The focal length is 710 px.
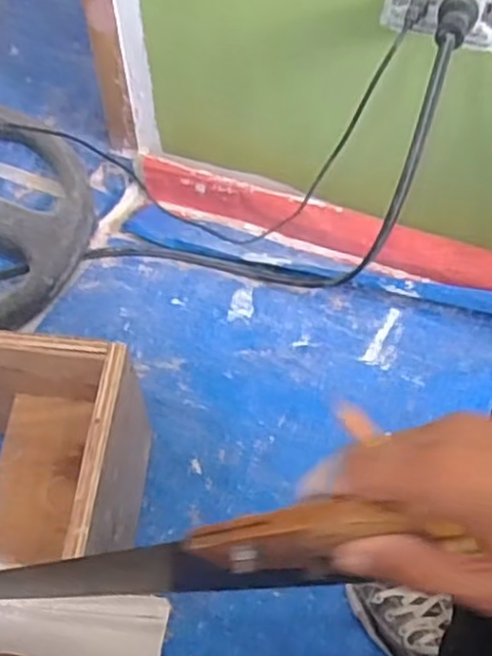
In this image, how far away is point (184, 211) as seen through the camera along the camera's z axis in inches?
41.25

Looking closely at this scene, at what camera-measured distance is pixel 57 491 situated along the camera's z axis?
66.6 cm

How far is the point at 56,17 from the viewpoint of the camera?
127.9 cm

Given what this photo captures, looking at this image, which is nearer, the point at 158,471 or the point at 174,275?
the point at 158,471

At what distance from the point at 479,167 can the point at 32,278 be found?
54.6 centimetres

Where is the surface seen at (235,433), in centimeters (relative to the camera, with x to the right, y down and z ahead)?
(-1.3, 12.9, 83.2)

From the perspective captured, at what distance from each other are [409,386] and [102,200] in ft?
1.640

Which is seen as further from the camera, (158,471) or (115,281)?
(115,281)

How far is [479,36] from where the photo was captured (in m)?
0.788

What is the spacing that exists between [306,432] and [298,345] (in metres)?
0.124

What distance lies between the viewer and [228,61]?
0.911 meters

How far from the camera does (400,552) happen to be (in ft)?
0.959

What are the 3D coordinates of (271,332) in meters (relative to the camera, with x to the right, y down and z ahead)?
(0.031, 0.013, 0.918)

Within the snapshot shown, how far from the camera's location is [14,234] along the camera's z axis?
94.6 cm

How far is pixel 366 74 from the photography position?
890 mm

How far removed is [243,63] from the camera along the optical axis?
0.908 m

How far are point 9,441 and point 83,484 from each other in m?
0.147

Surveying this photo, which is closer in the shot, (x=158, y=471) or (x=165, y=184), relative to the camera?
(x=158, y=471)

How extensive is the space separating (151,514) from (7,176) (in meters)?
0.576

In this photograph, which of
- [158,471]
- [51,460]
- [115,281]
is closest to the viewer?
[51,460]

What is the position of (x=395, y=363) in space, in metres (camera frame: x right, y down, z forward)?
(0.182, 0.050, 0.879)

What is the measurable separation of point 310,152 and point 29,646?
2.343 feet

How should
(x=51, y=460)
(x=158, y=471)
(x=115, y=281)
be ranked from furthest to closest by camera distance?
(x=115, y=281) > (x=158, y=471) > (x=51, y=460)
